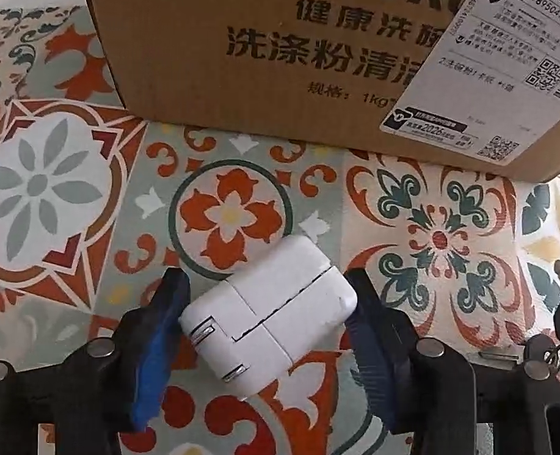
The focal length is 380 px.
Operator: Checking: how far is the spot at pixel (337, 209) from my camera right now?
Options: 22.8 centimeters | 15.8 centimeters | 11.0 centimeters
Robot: 15.8 centimeters
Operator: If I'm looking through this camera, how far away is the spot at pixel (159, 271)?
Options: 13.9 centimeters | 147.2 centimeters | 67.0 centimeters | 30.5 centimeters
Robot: 13.9 centimeters
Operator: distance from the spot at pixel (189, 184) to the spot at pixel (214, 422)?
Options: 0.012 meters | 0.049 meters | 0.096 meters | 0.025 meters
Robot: 0.096 meters
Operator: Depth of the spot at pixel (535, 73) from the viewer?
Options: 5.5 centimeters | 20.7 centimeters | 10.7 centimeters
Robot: 10.7 centimeters
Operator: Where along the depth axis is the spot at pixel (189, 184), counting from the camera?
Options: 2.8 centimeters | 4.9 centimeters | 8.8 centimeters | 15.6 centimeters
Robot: 15.6 centimeters
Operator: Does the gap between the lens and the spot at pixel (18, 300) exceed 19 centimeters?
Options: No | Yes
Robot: No
